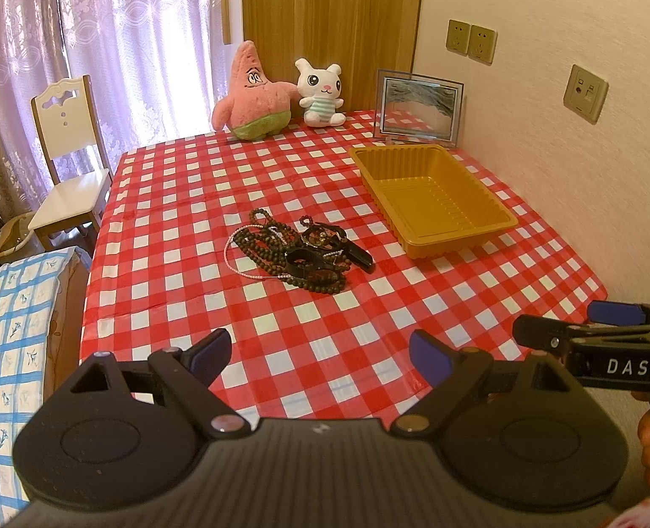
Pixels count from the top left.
[request] in the picture how much farther away the white chair at <66, 137> is than the surface at <312, 283>
Measure in millimetres. Roughly is fine. Answer in a sentence.
[reply] Along the optical axis, the white chair at <66, 137> is offset behind the surface at <312, 283> by 644 millimetres.
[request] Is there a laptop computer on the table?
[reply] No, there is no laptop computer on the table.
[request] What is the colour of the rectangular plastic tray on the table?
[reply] Golden yellow
[request] Let me know the depth of the surface at <266, 146>. Measure in millimetres. Roughly is fine. Answer in a sentence.
[reply] From the lens, the surface at <266, 146> is about 685 millimetres away.
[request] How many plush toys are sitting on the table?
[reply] Two plush toys
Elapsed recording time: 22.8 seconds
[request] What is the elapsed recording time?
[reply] 22.8 seconds
